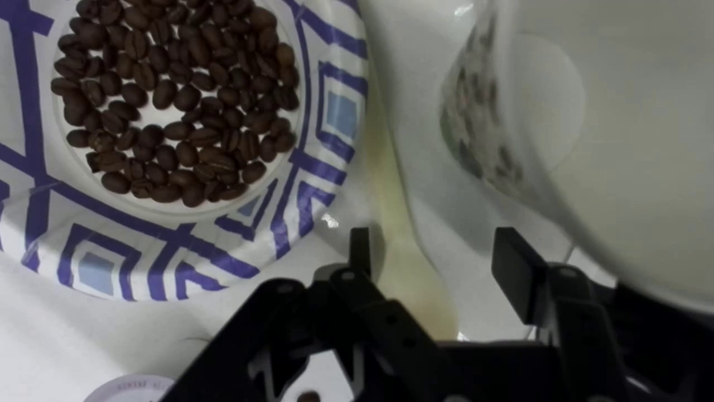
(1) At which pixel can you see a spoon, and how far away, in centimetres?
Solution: (396, 218), 17.4 centimetres
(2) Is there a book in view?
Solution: No.
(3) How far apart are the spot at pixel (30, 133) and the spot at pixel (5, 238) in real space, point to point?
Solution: Approximately 4.3 centimetres.
